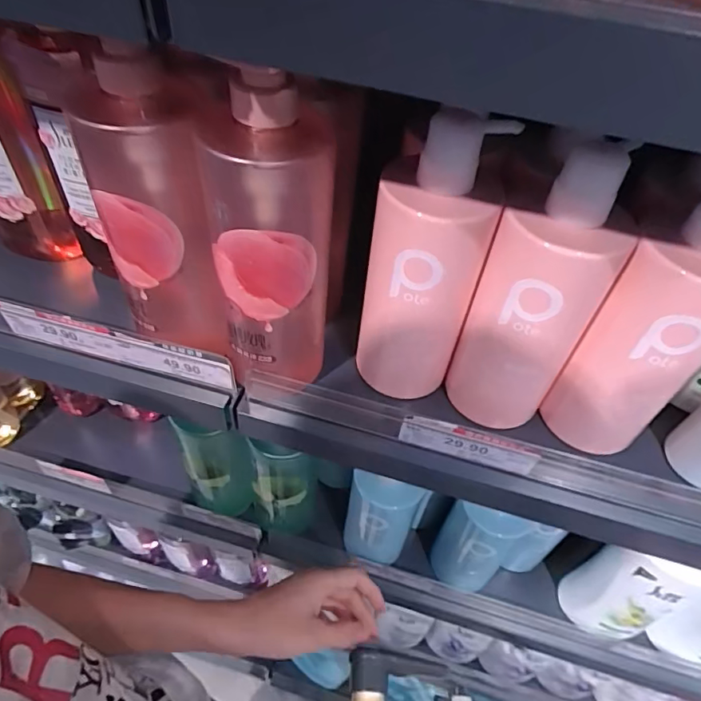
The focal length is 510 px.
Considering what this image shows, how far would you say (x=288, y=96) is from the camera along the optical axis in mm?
264

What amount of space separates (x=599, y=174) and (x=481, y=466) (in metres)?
0.22

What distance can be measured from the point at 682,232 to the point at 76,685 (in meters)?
0.44

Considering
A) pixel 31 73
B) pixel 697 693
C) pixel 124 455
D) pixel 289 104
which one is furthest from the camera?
pixel 124 455

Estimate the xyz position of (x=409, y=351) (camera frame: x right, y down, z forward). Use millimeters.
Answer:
(45, 1, 391)

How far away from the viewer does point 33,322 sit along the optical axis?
0.42 metres

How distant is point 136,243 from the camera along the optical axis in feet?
1.08

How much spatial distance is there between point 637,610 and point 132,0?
659 mm

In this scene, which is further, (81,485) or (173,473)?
(173,473)

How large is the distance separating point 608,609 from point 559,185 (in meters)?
0.50

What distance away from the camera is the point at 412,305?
348mm

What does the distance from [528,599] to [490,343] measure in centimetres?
45.9

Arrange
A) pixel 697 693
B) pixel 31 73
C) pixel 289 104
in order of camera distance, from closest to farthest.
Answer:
pixel 289 104, pixel 31 73, pixel 697 693

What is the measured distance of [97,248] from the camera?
18.24 inches

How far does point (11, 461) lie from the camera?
0.69 metres

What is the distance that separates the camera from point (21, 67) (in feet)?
1.15

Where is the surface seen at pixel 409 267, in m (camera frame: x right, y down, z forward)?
(0.038, -0.053, 0.324)

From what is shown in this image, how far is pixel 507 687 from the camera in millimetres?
861

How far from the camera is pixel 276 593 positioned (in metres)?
0.42

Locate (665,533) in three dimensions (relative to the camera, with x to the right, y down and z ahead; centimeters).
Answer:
(23.1, 13.5, 37.4)

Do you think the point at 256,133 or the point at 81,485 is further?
the point at 81,485

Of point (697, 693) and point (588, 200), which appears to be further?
point (697, 693)

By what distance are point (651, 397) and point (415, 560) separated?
0.43 m
